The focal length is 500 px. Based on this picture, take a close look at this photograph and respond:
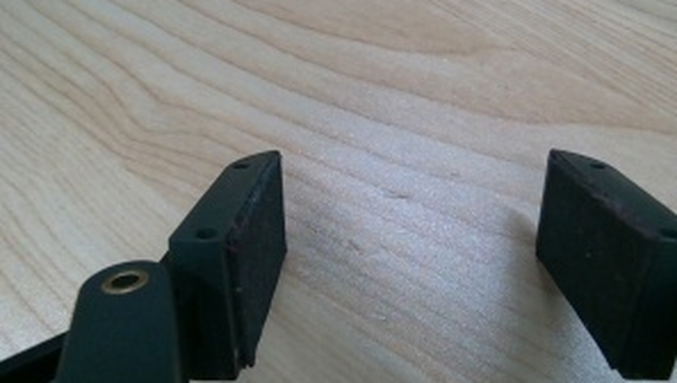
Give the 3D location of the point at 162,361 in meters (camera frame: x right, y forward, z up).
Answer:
(-0.018, 0.053, -0.018)

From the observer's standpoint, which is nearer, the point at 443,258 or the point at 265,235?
the point at 265,235

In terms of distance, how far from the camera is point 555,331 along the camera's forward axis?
10.0 cm

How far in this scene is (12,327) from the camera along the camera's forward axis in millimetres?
108

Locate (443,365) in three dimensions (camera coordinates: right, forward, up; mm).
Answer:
(21, 99, -35)

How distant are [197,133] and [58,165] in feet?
0.110

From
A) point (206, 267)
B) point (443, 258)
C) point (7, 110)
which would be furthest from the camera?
point (7, 110)

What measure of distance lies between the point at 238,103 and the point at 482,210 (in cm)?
6.7

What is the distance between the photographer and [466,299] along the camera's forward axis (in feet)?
0.342

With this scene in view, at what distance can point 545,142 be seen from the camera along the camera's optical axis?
4.69 inches

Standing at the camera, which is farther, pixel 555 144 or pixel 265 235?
pixel 555 144

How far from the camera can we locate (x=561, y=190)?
0.084 m

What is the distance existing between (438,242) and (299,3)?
82mm

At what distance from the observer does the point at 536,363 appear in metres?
0.098

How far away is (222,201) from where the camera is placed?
3.01 inches

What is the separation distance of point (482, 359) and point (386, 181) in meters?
0.044

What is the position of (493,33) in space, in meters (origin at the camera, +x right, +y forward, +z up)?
(0.044, 0.135, 0.045)

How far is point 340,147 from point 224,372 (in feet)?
0.209

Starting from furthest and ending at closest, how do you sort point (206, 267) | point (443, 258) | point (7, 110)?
point (7, 110), point (443, 258), point (206, 267)

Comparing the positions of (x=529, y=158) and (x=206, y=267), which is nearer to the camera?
(x=206, y=267)

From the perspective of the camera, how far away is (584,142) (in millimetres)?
118

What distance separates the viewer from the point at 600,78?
0.126 m

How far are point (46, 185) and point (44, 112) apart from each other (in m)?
0.022
